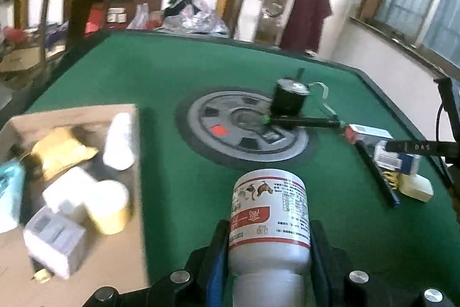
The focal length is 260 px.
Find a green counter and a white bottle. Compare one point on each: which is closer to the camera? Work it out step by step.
Green counter: at (181, 81), depth ≈ 44.1 cm
White bottle: at (269, 223), depth ≈ 10.0 cm
Depths: 10.0 < 44.1
Closer: white bottle
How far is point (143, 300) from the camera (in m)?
0.07
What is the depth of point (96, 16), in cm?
156.4
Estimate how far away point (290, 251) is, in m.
0.09
